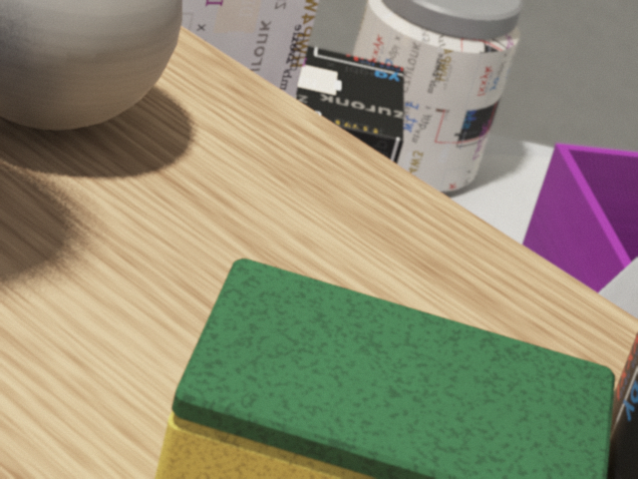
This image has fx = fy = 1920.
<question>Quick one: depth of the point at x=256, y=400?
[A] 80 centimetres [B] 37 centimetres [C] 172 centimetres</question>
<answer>[B]</answer>
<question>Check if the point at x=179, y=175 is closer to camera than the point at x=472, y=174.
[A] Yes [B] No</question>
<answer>[A]</answer>
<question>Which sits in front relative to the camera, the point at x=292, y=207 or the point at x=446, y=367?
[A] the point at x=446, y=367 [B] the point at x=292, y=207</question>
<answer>[A]</answer>
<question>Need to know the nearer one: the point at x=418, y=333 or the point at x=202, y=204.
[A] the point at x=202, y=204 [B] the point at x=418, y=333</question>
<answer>[B]</answer>
